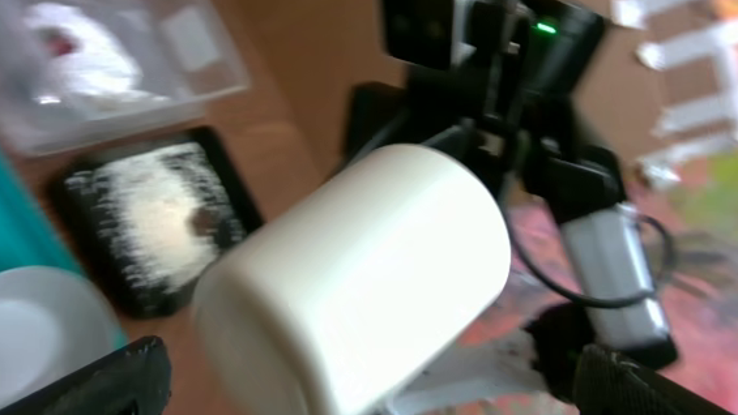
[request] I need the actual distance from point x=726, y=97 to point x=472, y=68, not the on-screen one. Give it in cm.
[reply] around 85.3 centimeters
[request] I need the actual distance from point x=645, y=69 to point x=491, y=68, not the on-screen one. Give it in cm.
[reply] around 76.9 centimeters
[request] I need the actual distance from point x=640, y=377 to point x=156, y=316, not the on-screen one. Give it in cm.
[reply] around 49.6 centimeters
